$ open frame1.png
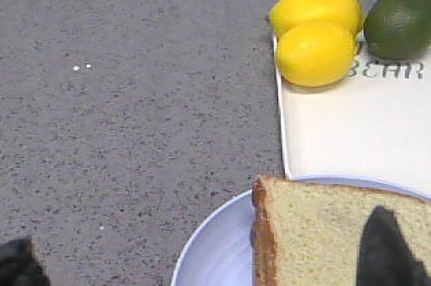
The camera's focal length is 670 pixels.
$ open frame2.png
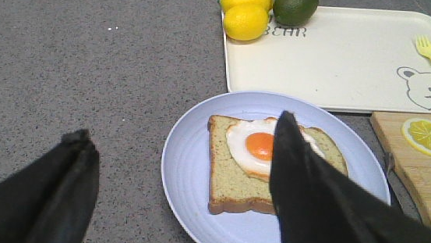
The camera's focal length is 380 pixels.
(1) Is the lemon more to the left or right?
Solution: right
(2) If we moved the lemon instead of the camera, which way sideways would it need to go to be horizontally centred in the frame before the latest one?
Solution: left
